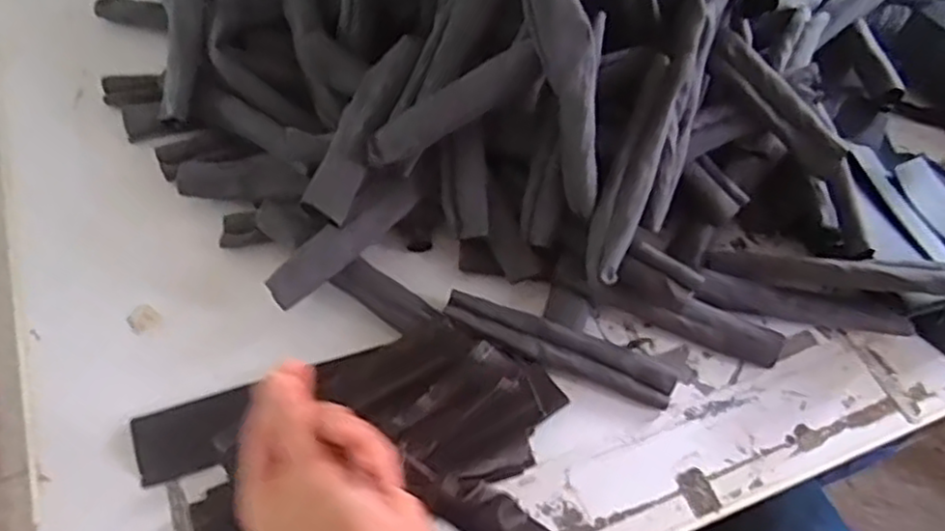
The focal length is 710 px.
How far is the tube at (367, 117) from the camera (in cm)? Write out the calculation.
Edges: (407, 35), (321, 213)
Physical size ~ 16.1 cm
Apparent size = sqrt((407 - 321)**2 + (213 - 35)**2) = 198 px
Distance = focal length * physical size / apparent size = 710 * 16.1 / 198 = 57.7 cm
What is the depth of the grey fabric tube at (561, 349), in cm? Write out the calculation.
Edges: (448, 302), (673, 391)
Physical size ~ 19.0 cm
Apparent size = sqrt((673 - 448)**2 + (391 - 302)**2) = 242 px
Distance = focal length * physical size / apparent size = 710 * 19.0 / 242 = 55.7 cm
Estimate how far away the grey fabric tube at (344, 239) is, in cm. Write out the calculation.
Edges: (271, 296), (417, 179)
Physical size ~ 14.8 cm
Apparent size = sqrt((417 - 271)**2 + (296 - 179)**2) = 187 px
Distance = focal length * physical size / apparent size = 710 * 14.8 / 187 = 56.2 cm
